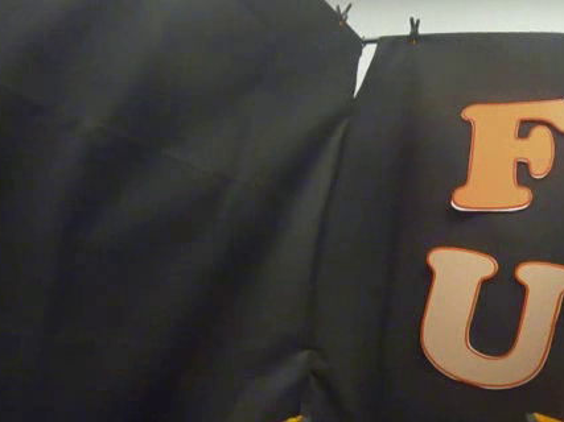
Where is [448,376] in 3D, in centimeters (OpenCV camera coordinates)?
(29.5, 36.3, 69.9)

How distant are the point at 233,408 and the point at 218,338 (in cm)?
15.9

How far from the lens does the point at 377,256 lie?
2.800ft

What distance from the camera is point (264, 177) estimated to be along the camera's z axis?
2.667 feet

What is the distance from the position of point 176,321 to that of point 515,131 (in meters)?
0.765

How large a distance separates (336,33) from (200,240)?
68.2 centimetres

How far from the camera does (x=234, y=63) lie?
0.750 m

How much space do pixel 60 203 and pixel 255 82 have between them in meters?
0.451

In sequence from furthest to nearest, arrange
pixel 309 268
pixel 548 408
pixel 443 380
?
1. pixel 309 268
2. pixel 443 380
3. pixel 548 408

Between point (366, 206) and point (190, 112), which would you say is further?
point (366, 206)

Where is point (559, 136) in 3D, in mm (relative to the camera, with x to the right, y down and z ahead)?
(536, -176, 689)

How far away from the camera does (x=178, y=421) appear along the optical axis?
635 millimetres

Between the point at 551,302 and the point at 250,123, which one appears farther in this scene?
the point at 250,123

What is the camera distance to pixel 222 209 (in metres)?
0.740

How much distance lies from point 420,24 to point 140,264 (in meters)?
1.098

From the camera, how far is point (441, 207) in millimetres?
812

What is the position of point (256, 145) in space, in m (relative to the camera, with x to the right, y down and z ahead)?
(-0.052, -0.139, 0.802)

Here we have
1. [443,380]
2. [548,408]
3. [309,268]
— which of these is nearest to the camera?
[548,408]

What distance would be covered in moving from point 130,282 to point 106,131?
0.823 ft

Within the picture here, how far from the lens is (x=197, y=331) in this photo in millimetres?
690

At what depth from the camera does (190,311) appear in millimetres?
684

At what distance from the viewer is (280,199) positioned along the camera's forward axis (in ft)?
2.781
